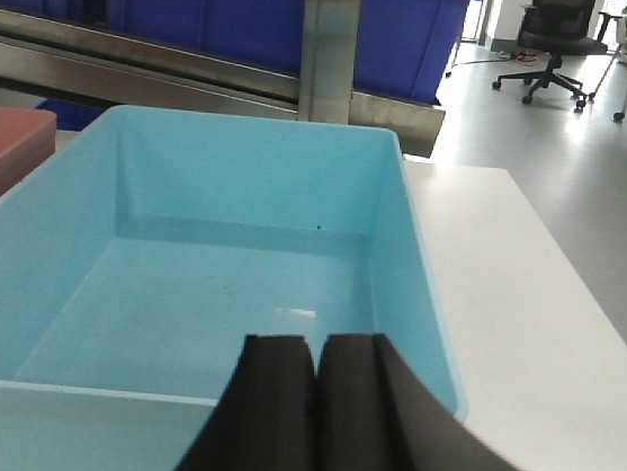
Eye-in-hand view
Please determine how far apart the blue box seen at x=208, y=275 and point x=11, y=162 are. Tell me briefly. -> Point x=11, y=162 lies at a distance from the blue box seen at x=208, y=275 of about 6.5 in.
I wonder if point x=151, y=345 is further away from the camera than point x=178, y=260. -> No
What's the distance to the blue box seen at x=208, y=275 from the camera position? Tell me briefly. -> The z-distance from the camera to the blue box seen at x=208, y=275 is 18.0 in.
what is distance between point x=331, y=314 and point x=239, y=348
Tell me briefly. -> From point x=331, y=314 to point x=239, y=348 it is 3.1 in.
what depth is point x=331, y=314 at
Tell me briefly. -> The range from the camera to point x=331, y=314 is 16.9 in.
